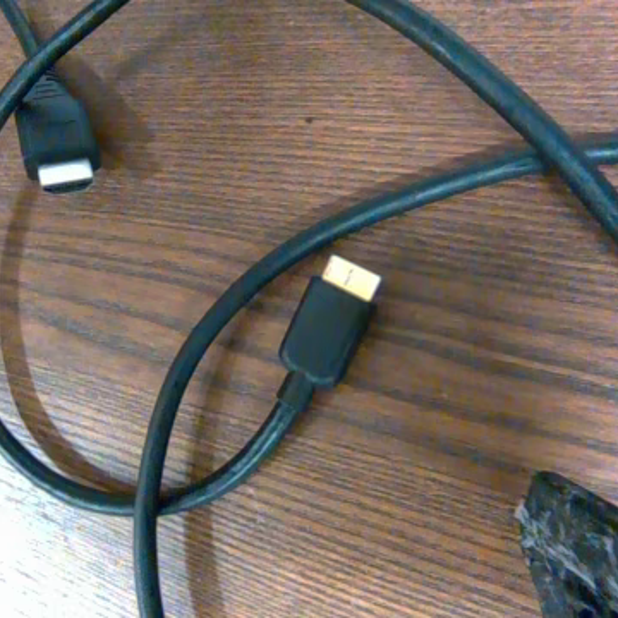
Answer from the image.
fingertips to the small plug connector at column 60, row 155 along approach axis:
8.6 cm.
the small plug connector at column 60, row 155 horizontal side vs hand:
Left.
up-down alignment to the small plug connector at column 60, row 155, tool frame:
Up: 4.5 cm.
